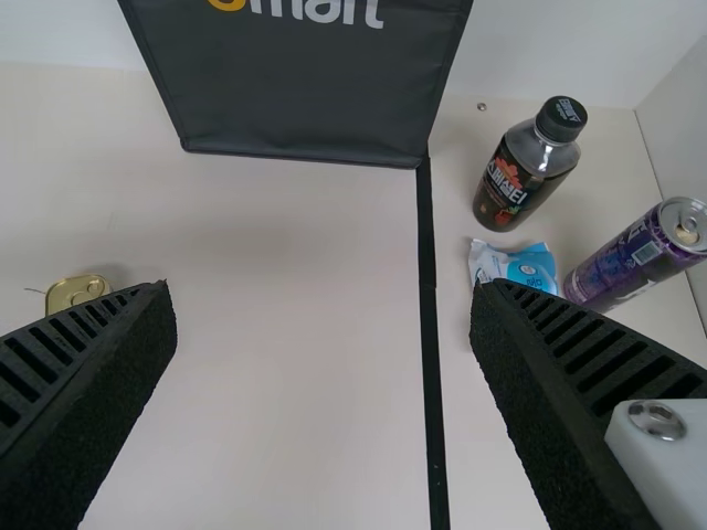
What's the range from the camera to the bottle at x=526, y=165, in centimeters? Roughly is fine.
~41 centimeters
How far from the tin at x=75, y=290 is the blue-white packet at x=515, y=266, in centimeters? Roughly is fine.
~42 centimeters
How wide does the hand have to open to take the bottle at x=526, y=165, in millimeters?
~71 millimeters
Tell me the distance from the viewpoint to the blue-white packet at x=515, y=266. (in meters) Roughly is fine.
~0.43 meters
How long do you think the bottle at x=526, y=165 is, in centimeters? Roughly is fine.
~16 centimeters
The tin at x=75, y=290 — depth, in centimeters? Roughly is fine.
~40 centimeters
